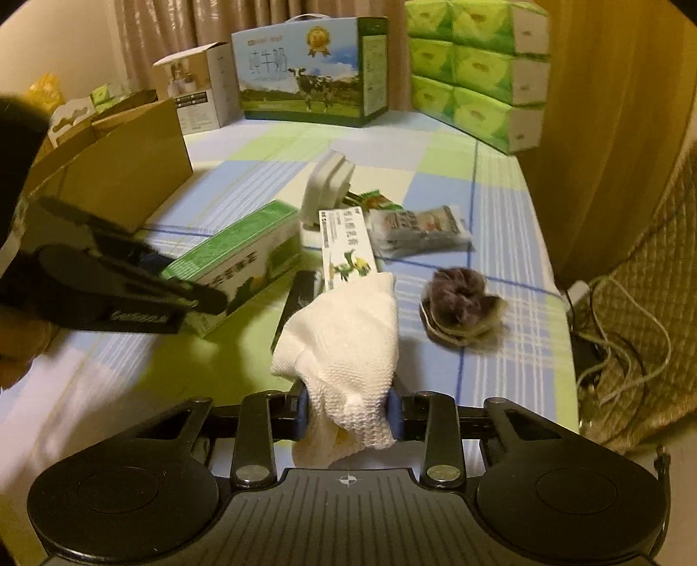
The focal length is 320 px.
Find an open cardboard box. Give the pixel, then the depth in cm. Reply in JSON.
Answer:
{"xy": [113, 161], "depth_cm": 27.5}

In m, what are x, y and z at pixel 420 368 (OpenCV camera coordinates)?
(0.049, 0.045, 0.210)

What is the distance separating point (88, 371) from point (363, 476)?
0.900 ft

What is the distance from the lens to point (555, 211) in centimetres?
61.9

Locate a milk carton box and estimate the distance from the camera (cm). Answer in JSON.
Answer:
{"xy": [309, 70], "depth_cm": 45.3}

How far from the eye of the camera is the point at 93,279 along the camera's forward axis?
0.10m

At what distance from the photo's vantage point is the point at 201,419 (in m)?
0.08

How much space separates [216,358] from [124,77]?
219.7 cm

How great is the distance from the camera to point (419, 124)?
51.2 cm

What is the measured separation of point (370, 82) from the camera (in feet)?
1.53

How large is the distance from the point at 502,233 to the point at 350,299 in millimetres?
224

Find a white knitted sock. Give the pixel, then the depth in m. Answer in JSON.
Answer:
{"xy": [344, 344], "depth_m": 0.131}

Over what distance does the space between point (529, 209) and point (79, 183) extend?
1.635 ft

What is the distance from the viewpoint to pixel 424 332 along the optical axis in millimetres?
230

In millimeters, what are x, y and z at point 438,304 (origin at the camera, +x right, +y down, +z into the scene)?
(61, 2, 212)

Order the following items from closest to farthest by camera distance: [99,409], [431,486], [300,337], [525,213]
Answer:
[431,486]
[300,337]
[99,409]
[525,213]

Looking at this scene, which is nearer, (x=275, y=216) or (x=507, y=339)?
(x=507, y=339)

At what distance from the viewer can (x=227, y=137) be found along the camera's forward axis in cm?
52.6

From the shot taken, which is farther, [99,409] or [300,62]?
[300,62]

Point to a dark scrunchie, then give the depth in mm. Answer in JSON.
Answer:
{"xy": [458, 301], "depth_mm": 206}

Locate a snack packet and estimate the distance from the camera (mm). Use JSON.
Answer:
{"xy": [418, 231], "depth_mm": 271}

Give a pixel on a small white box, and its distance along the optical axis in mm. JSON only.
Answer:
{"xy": [196, 87], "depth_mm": 493}

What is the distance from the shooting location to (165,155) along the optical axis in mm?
361
